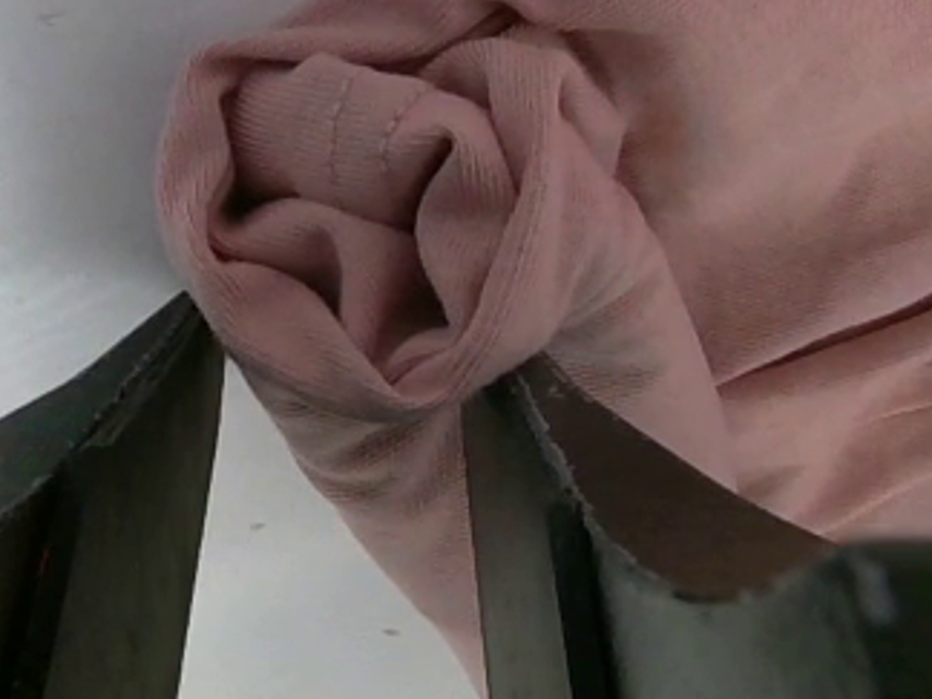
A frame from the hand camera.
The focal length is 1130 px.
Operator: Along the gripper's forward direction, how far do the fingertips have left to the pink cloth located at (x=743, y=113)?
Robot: around 1.6 cm
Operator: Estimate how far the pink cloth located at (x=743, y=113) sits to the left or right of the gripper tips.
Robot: right: 5.1 cm
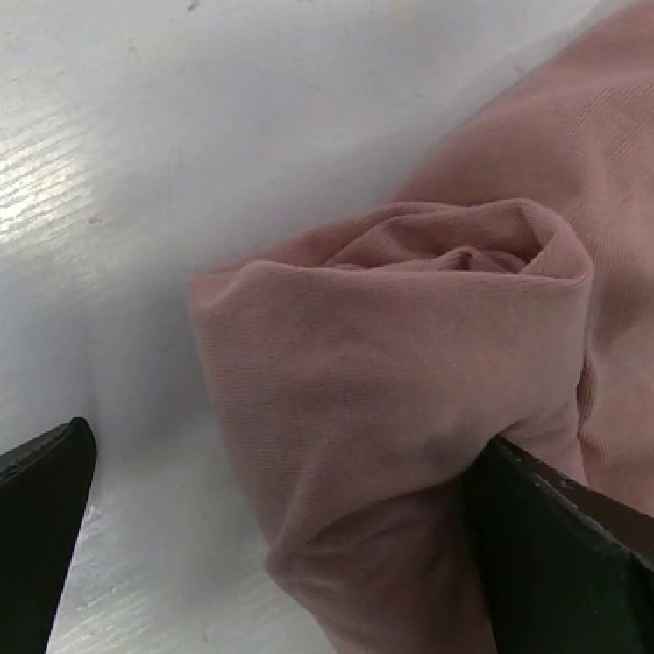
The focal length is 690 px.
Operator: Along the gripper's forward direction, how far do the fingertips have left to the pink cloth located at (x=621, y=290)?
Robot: around 2.7 cm
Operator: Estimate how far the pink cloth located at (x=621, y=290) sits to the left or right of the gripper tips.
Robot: right: 7.6 cm
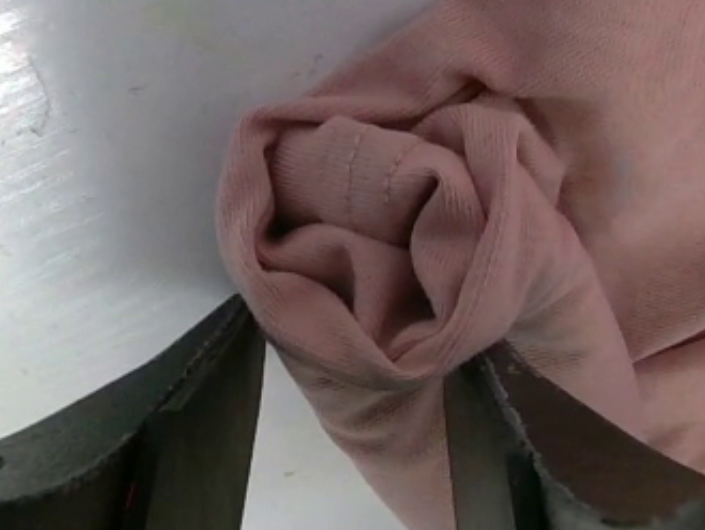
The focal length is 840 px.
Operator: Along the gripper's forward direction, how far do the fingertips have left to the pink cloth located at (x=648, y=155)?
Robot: around 1.5 cm
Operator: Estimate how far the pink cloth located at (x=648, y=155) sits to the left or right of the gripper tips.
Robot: right: 4.9 cm
